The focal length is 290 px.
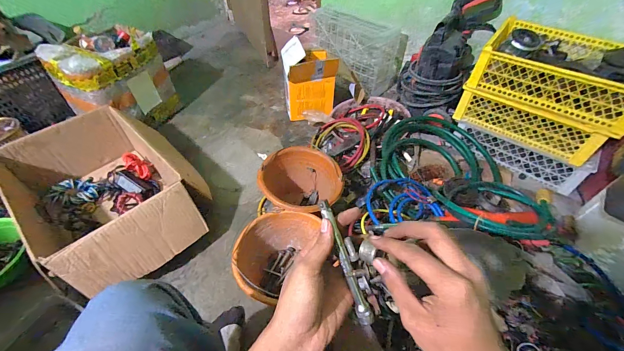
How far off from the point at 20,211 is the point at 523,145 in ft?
5.12

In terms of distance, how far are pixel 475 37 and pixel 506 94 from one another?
0.34 metres

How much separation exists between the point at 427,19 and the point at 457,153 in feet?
2.04

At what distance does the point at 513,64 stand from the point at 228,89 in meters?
1.15

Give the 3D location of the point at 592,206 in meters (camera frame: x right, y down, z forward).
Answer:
(0.828, 0.091, 0.846)

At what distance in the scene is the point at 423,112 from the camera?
3.817 feet

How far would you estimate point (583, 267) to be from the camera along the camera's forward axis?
769 mm

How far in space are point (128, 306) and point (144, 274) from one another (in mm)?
526

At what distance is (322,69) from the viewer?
1043 millimetres

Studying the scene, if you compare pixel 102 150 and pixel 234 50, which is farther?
pixel 234 50

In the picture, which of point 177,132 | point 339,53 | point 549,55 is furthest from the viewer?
point 339,53

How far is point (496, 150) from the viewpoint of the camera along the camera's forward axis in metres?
1.05

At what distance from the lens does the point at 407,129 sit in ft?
3.62

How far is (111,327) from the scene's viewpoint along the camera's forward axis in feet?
0.90

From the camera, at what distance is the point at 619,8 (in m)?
0.90

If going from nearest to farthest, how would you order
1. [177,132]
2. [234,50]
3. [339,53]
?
[177,132] < [339,53] < [234,50]

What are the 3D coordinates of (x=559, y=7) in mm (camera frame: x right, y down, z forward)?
(891, -602, 1027)

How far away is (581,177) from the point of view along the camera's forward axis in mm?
917

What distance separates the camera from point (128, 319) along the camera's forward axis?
28.1 centimetres

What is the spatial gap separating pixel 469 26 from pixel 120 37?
51.36 inches

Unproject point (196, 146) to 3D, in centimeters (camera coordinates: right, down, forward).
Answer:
(-46.5, -11.6, 115.6)

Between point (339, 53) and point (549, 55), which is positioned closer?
point (549, 55)
